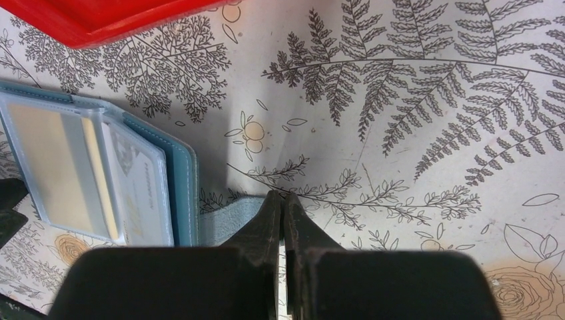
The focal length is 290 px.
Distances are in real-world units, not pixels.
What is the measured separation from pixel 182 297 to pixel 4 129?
217 mm

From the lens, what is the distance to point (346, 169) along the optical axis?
13.8 centimetres

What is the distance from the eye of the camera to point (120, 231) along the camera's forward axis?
0.18 metres

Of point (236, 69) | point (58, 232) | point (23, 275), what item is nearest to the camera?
point (236, 69)

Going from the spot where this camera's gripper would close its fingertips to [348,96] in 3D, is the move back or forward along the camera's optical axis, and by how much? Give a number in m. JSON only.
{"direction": "back", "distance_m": 0.026}

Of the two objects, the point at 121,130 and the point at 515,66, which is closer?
the point at 515,66

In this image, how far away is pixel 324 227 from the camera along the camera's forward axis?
0.15m

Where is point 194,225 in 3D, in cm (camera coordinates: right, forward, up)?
(-4.4, 14.1, -3.0)

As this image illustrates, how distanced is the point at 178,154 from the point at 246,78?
4.5cm

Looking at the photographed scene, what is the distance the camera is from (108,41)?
11.0 centimetres

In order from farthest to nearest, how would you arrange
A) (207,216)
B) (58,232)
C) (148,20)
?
(58,232) → (207,216) → (148,20)

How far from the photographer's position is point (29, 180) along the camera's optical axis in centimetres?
18.8

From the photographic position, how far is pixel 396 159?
0.425 ft

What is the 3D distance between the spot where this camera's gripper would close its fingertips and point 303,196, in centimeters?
1.0

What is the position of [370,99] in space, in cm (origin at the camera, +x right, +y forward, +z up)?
(3.6, 12.1, 2.7)

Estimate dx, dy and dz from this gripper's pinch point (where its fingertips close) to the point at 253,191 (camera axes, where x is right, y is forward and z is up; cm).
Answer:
(-1.6, 0.7, 0.3)

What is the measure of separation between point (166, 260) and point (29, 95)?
191 mm

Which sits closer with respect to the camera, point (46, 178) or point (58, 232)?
point (46, 178)

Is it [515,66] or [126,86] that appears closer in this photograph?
[515,66]

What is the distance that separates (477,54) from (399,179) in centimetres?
5.8

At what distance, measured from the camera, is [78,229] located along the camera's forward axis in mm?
199

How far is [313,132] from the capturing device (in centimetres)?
13.4

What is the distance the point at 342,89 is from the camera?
12.2cm

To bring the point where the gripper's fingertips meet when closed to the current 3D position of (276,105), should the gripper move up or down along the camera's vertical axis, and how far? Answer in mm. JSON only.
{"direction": "up", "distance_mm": 45}

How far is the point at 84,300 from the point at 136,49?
138 millimetres

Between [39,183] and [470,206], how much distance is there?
0.25 m

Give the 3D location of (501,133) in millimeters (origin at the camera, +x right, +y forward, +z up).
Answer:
(87, 114, 12)
